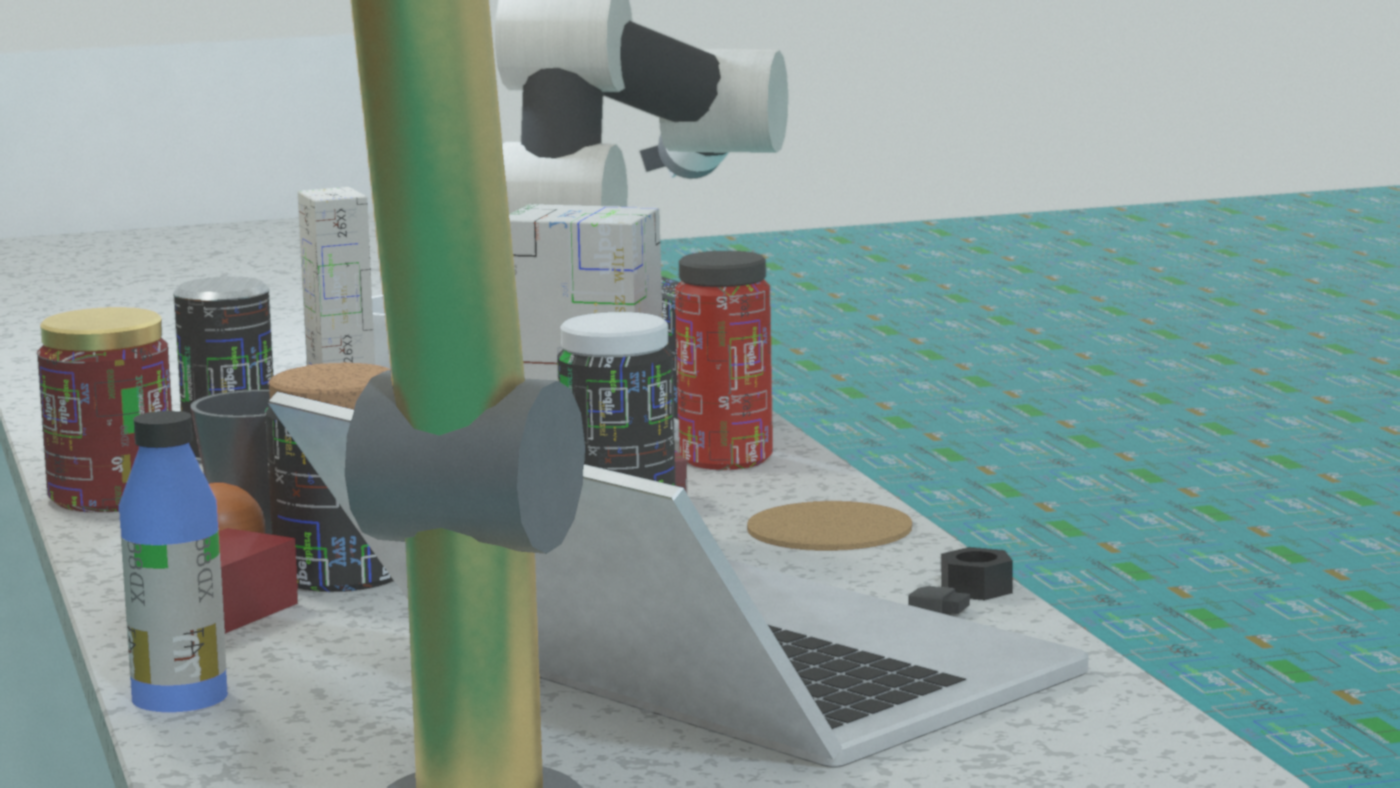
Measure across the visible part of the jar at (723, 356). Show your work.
Physical size ≈ 14.8 cm
Endpoints: (722, 250), (725, 469)
Size in the image = sqrt((725 - 722)^2 + (469 - 250)^2) = 219 px
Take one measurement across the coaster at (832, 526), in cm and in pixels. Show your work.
Physical size ≈ 10.3 cm
Endpoints: (747, 526), (911, 526)
Size in the image = 911 - 747 = 164 px
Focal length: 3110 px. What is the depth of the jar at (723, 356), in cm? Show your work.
Distance from the camera = focal length * physical size / size in the image = 3110 * 14.8 / 219 = 210.2 cm
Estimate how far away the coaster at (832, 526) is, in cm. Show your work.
Distance from the camera = focal length * physical size / size in the image = 3110 * 10.3 / 164 = 195.3 cm
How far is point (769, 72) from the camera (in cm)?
242.6
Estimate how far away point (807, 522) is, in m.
1.96
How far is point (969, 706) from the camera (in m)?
1.60
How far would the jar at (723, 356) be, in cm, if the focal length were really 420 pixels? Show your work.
Distance from the camera = focal length * physical size / size in the image = 420 * 14.8 / 219 = 28.4 cm
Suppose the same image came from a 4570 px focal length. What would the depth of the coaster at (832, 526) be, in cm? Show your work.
Distance from the camera = focal length * physical size / size in the image = 4570 * 10.3 / 164 = 287.0 cm
